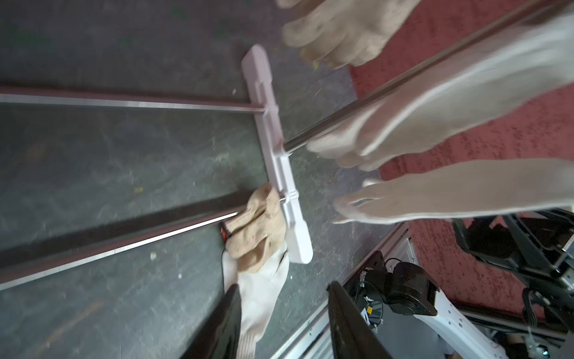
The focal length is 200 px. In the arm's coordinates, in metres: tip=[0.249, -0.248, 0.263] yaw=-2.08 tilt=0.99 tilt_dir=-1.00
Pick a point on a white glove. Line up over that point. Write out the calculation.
White glove: pixel (262, 284)
Spot straight below the gripper: (184, 270)
Offset right in the image ≈ 0.125 m
Offset up in the image ≈ -0.024 m
Image right, in the arm's axes = (cos(yaw), sin(yaw)) = (cos(-2.08), sin(-2.08)) = (-0.487, -0.873)
Image up, in the arm's axes = (-sin(yaw), cos(yaw)) = (0.873, -0.487)
Move = offset right · image right + offset up · image up = 0.125 · (-0.487, -0.873) + (-0.024) · (0.873, -0.487) = (-0.082, -0.097) m
Goal = tip + move = (0.249, -0.248) + (-0.082, -0.097) = (0.167, -0.345) m
Distance to move = √((-0.082)² + (-0.097)²) = 0.127 m
Lined up to begin with (within 0.02 m)? 0.127 ≥ 0.02, so no
